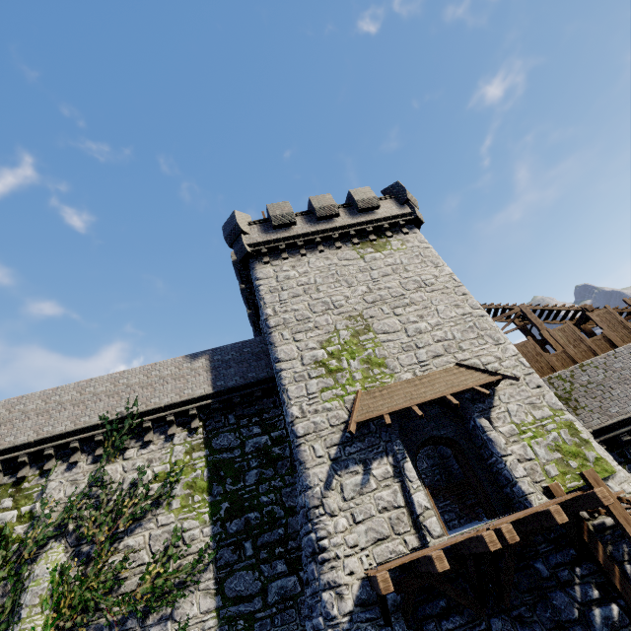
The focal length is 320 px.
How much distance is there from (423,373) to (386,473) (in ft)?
13.4

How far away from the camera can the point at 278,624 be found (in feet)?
33.4

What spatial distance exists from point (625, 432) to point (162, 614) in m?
18.2

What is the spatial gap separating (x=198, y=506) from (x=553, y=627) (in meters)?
11.5

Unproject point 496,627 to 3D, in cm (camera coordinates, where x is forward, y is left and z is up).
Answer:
(816, -468, -807)

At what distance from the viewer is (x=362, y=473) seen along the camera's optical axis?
10.2 meters

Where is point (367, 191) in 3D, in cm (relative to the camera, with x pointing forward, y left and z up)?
(1889, -310, 741)

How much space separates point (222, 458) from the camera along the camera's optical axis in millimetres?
13398

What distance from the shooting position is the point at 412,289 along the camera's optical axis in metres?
15.2

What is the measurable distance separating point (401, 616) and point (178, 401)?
11257 millimetres

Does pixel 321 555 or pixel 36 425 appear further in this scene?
pixel 36 425

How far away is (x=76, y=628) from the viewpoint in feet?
33.6

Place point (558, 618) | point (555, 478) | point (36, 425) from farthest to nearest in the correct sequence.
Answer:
point (36, 425) > point (555, 478) > point (558, 618)

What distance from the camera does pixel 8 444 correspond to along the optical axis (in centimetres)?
1349

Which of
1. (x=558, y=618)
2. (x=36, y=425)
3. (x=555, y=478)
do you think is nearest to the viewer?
(x=558, y=618)

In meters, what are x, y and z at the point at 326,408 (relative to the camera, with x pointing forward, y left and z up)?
(11.58, -0.42, -3.42)

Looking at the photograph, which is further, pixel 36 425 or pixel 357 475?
pixel 36 425

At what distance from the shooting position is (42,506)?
12.1 meters

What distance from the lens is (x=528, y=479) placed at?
9.80 metres

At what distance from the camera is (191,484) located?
12812 millimetres

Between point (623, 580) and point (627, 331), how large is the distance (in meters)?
11.3

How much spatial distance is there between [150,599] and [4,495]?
25.5 feet

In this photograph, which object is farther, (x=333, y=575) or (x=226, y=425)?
(x=226, y=425)
